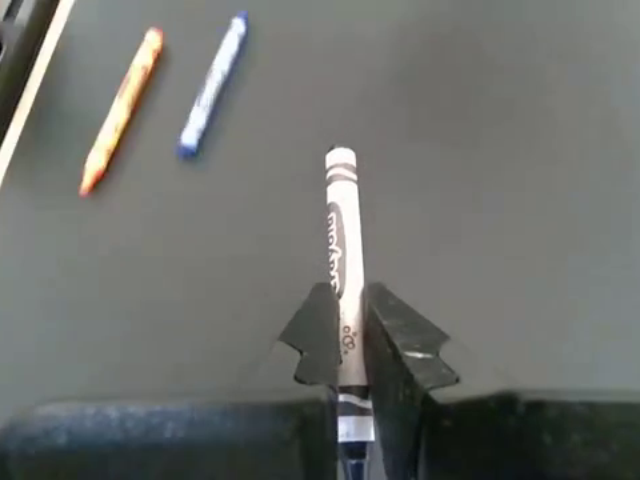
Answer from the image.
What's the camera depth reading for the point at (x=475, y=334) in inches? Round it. 8 inches
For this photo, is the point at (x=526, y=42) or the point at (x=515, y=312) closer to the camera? the point at (x=515, y=312)
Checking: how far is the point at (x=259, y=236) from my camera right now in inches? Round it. 8 inches
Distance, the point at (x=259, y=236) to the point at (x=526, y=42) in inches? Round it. 8 inches
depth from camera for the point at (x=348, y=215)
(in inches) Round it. 5 inches
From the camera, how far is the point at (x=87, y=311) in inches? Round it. 7 inches
